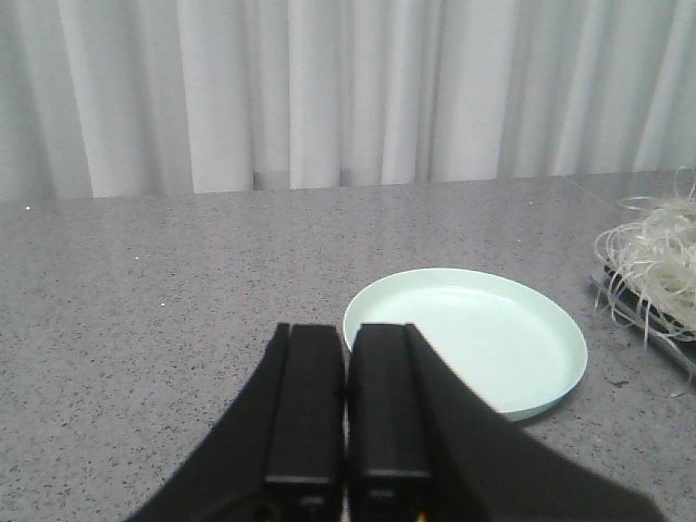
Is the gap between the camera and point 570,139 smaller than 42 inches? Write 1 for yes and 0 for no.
1

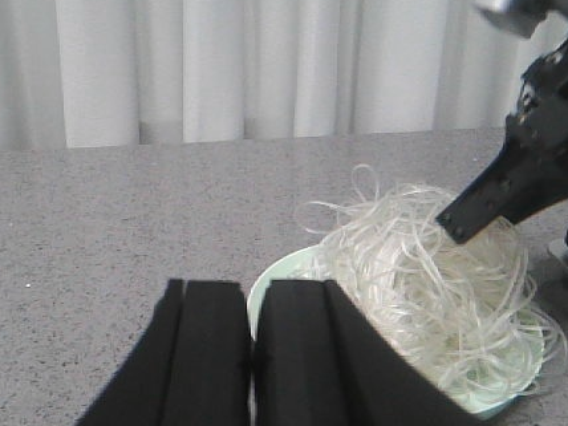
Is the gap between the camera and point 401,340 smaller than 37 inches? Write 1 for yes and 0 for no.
1

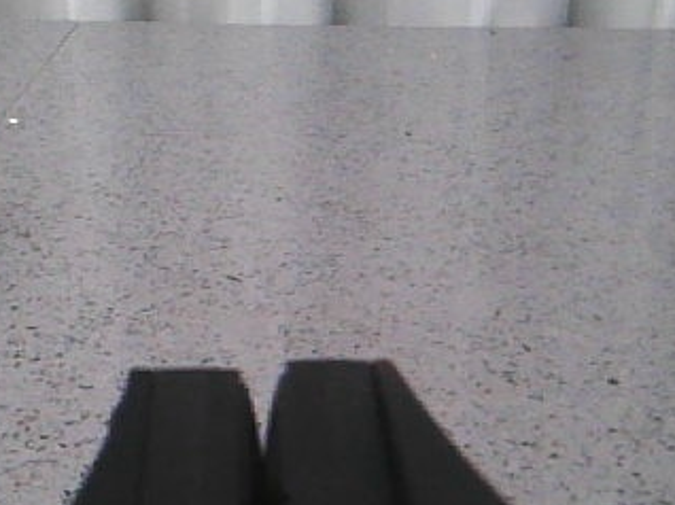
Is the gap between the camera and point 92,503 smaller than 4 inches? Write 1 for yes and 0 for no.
1

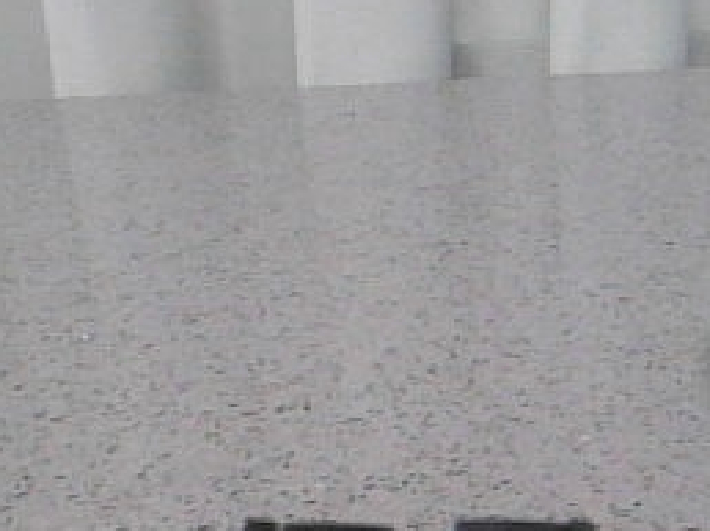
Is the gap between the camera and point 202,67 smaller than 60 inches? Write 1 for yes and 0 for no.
1

